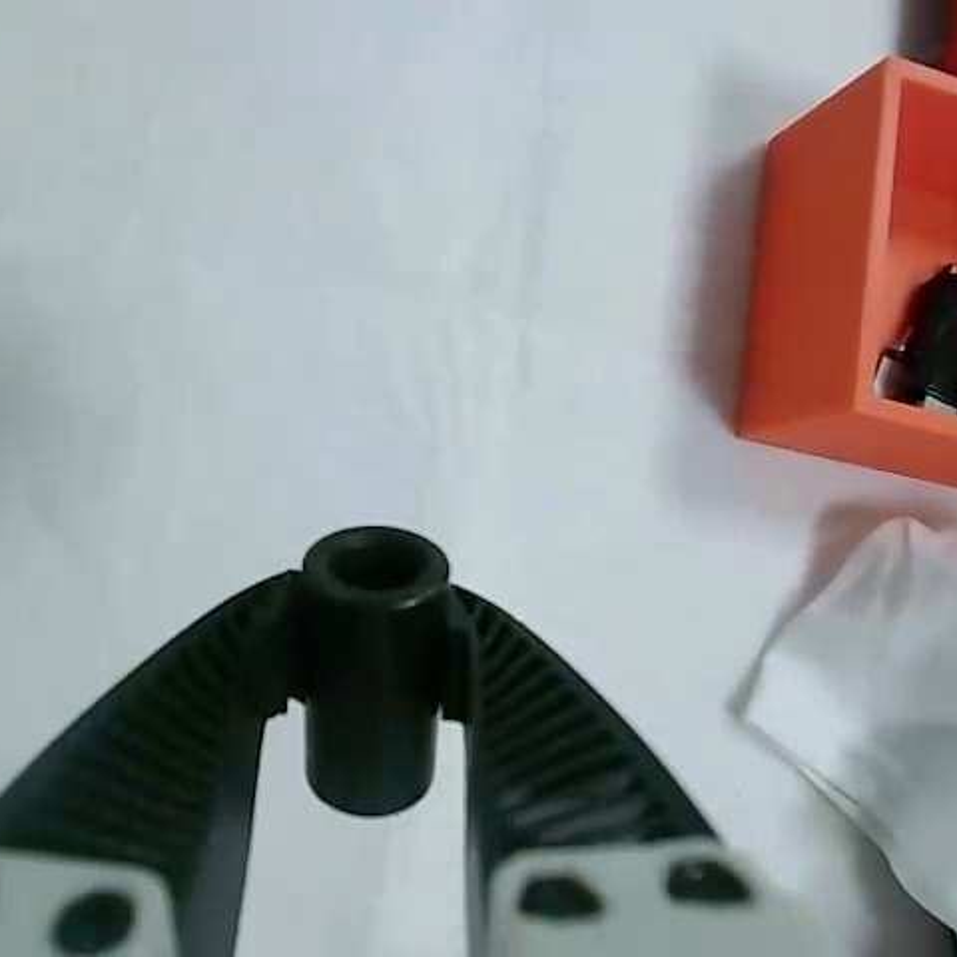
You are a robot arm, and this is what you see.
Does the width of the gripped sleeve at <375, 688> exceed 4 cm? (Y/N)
N
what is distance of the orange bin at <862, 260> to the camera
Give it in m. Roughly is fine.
0.24 m
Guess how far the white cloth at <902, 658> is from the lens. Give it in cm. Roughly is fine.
26 cm
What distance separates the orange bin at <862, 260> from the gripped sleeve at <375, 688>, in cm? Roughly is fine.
19 cm
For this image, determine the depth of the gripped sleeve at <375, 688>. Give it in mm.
121 mm
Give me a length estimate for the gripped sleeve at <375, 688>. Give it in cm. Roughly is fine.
4 cm
